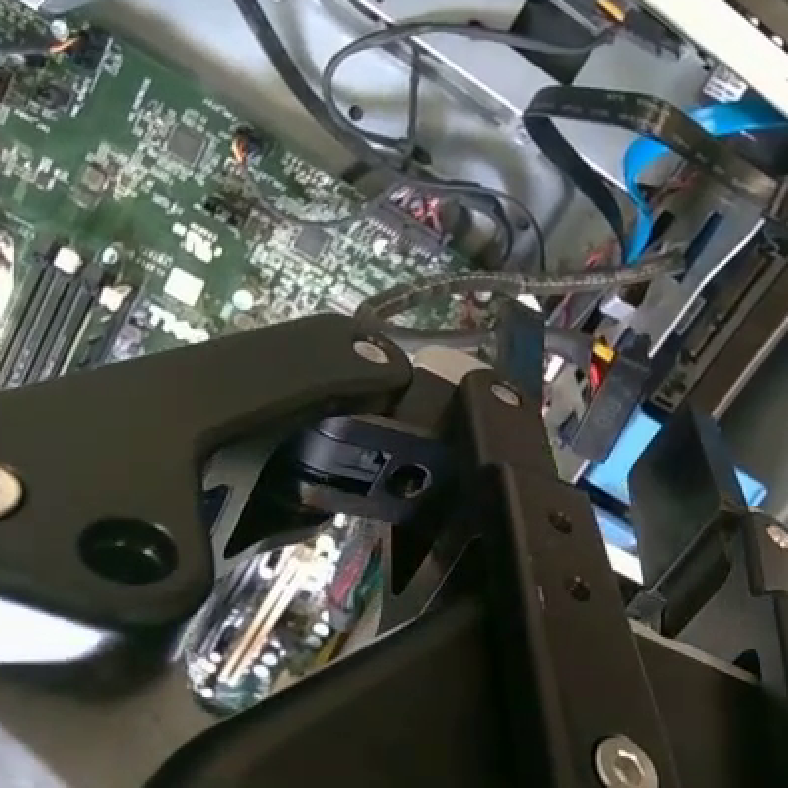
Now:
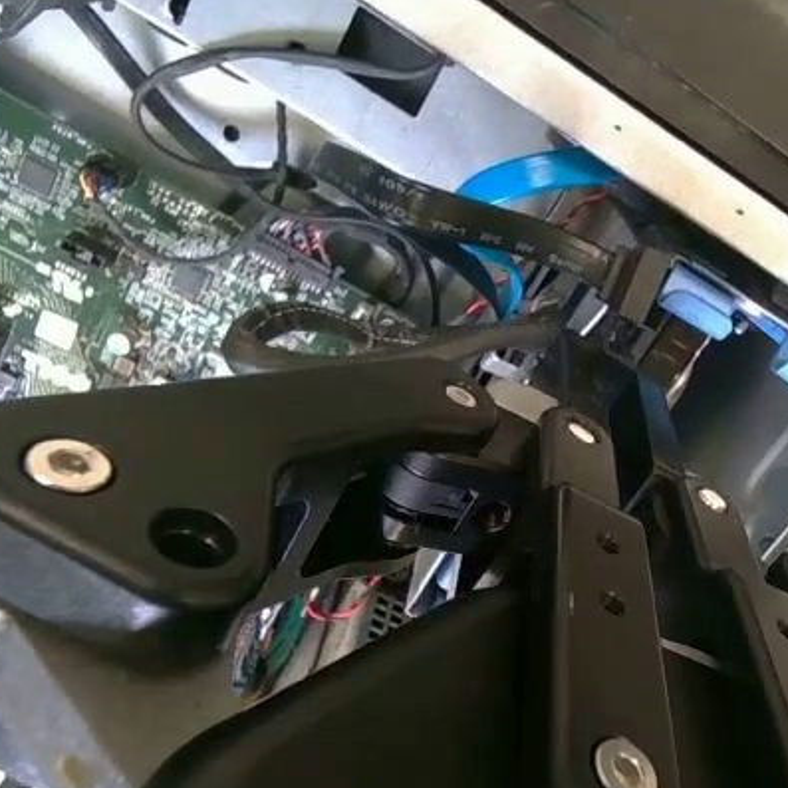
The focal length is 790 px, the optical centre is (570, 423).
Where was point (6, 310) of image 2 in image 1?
[141, 267]
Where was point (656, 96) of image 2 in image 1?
out of view
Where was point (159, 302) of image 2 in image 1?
[280, 263]
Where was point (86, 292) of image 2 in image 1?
[215, 252]
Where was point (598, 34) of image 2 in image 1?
[780, 6]
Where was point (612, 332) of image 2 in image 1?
[753, 257]
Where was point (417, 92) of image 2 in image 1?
[572, 65]
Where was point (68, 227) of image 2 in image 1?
[206, 191]
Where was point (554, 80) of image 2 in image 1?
[744, 40]
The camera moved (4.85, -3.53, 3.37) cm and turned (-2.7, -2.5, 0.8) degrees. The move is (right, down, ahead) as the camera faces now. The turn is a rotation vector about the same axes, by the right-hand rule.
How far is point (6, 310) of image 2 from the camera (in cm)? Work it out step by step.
In image 1: (141, 267)
Lens distortion: too large to triangulate
Estimated depth ≈ 29.5 cm
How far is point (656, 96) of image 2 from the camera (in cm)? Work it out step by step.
In image 1: out of view, so can't triangulate
Estimated depth ≈ 13.9 cm
